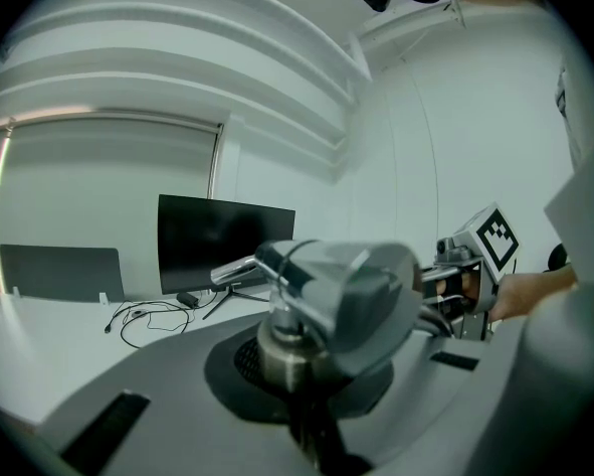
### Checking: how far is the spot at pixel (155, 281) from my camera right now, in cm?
It's 63.3 centimetres away.

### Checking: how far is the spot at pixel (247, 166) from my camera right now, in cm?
It's 81.5 centimetres away.

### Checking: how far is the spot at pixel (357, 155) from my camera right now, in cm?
It's 117.9 centimetres away.

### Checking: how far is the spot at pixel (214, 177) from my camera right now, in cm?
It's 77.6 centimetres away.

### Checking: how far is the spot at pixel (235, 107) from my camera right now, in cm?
It's 70.0 centimetres away.

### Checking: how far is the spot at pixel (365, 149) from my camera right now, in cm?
It's 112.8 centimetres away.

